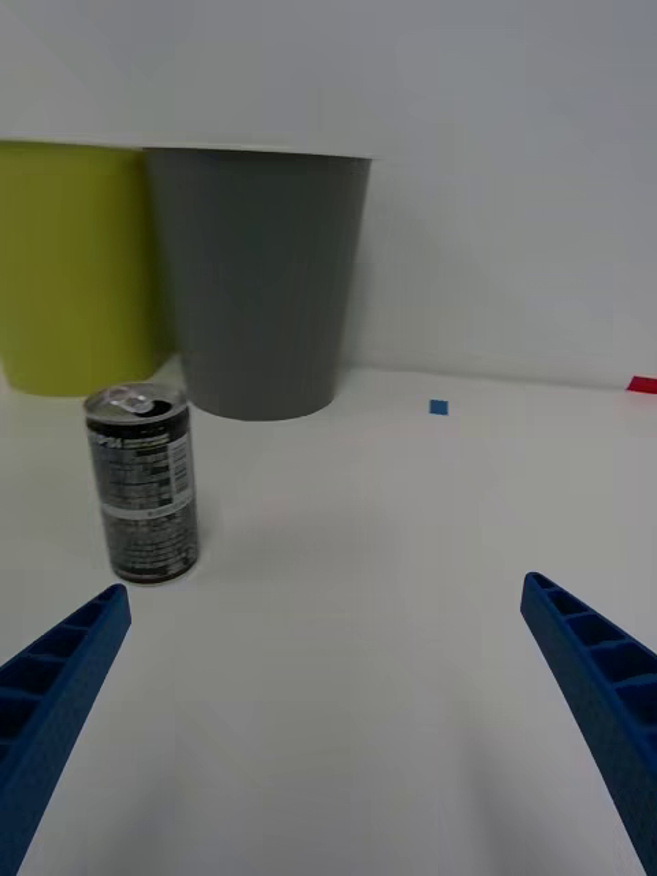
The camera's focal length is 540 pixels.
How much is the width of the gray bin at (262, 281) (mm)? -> Around 165 millimeters.
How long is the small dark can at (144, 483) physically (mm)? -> Around 112 millimeters.
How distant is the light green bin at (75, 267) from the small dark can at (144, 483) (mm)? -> Around 309 millimeters.
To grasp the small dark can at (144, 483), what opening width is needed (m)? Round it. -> Around 0.05 meters.
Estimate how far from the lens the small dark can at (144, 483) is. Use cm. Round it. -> Around 27 centimeters.
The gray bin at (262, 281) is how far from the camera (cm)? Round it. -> Around 45 centimeters.
